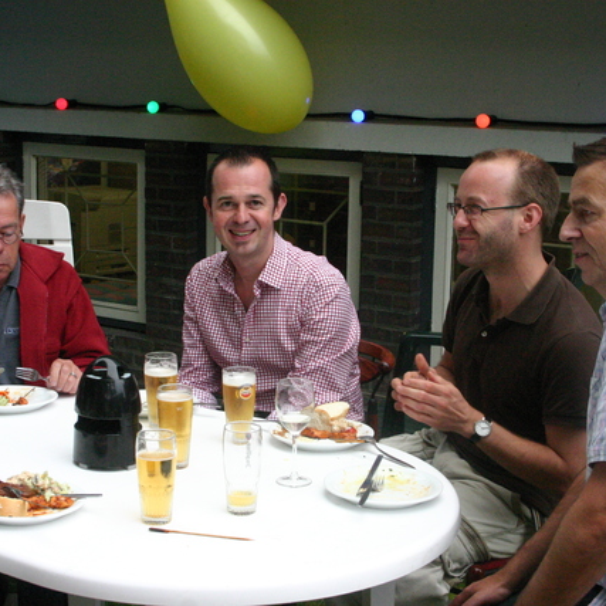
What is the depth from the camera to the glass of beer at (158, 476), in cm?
175.3
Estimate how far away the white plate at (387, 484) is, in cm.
195.8
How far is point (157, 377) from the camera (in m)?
2.223
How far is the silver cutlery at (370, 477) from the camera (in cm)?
191.2
